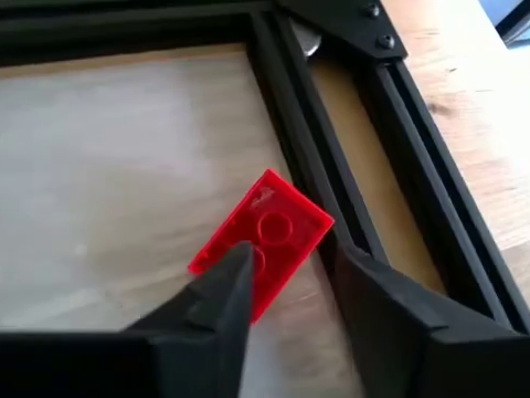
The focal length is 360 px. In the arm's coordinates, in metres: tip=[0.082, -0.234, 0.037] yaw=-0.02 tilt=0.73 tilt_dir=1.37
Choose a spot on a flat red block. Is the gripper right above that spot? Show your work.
Flat red block: at (262, 239)
Spot straight below the gripper: (282, 269)
Error right in the image ≈ -0.007 m
Error up in the image ≈ 0.011 m
Image right, in the arm's axes = (cos(yaw), sin(yaw)) = (cos(-0.02), sin(-0.02)) = (1.000, -0.020)
Image up, in the arm's axes = (-sin(yaw), cos(yaw)) = (0.020, 1.000)
Move = error right × image right + error up × image up = -0.007 × (1.000, -0.020) + 0.011 × (0.020, 1.000) = (-0.007, 0.011) m
New position = tip + move = (0.082, -0.234) + (-0.007, 0.011) = (0.075, -0.223) m
Distance to move = √((-0.007)² + 0.011²) = 0.013 m
Lined up (within 0.02 m)? 0.013 < 0.02, so yes
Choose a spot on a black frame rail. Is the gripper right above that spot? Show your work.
Black frame rail: at (319, 143)
Spot straight below the gripper: (282, 269)
Error right in the image ≈ 0.024 m
Error up in the image ≈ 0.064 m
Image right, in the arm's axes = (cos(yaw), sin(yaw)) = (cos(-0.02), sin(-0.02)) = (1.000, -0.020)
Image up, in the arm's axes = (-sin(yaw), cos(yaw)) = (0.020, 1.000)
Move = error right × image right + error up × image up = 0.024 × (1.000, -0.020) + 0.064 × (0.020, 1.000) = (0.025, 0.064) m
New position = tip + move = (0.082, -0.234) + (0.025, 0.064) = (0.107, -0.170) m
Distance to move = √(0.025² + 0.064²) = 0.069 m
Lined up (within 0.02 m)? 0.069 ≥ 0.02, so no
